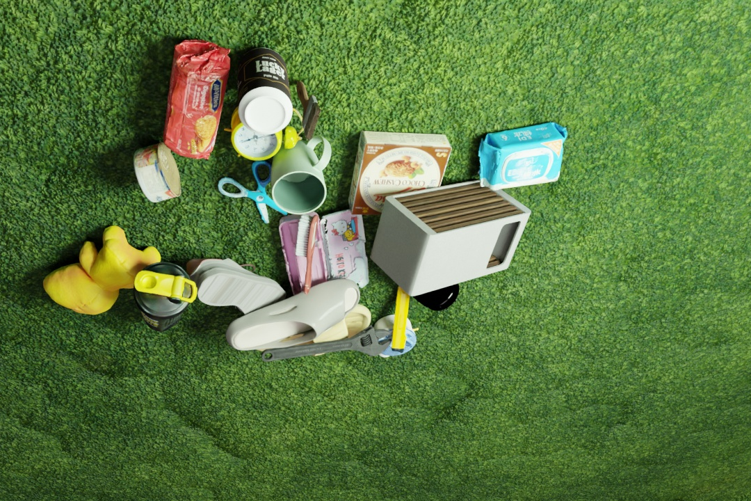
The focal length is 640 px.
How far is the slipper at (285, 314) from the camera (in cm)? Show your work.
Edges: (231, 346), (360, 292)
Actual size across the view ≈ 26.0 cm
Size in pixels = √((360 - 231)² + (346 - 292)²) = 140 px
Distance = focal length × actual size / size in pixels = 640 × 26.0 / 140 = 118.9 cm
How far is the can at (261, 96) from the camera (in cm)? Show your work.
Edges: (265, 47), (265, 135)
Actual size across the view ≈ 12.1 cm
Size in pixels = 135 - 47 = 88 px
Distance = focal length × actual size / size in pixels = 640 × 12.1 / 88 = 88.0 cm
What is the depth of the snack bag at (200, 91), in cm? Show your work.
Edges: (205, 41), (187, 157)
Actual size across the view ≈ 16.7 cm
Size in pixels = √((205 - 187)² + (157 - 41)²) = 117 px
Distance = focal length × actual size / size in pixels = 640 × 16.7 / 117 = 91.4 cm
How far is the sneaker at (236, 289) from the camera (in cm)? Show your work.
Edges: (188, 271), (285, 293)
Actual size across the view ≈ 18.5 cm
Size in pixels = √((285 - 188)² + (293 - 271)²) = 99 px
Distance = focal length × actual size / size in pixels = 640 × 18.5 / 99 = 119.6 cm
